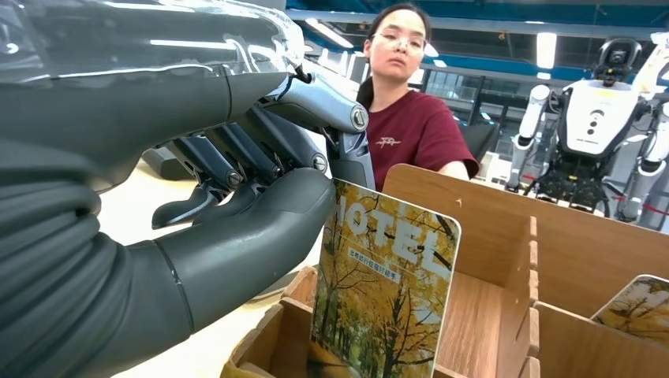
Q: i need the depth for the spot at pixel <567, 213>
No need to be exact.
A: 0.23 m
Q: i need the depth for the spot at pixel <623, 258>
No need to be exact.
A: 0.22 m
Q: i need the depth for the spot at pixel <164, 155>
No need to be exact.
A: 0.56 m
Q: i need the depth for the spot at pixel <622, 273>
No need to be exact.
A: 0.22 m
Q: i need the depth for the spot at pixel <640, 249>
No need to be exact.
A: 0.21 m
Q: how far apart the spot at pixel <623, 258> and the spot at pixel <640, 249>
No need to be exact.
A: 0.01 m
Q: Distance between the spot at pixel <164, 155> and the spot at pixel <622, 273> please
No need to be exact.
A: 0.59 m
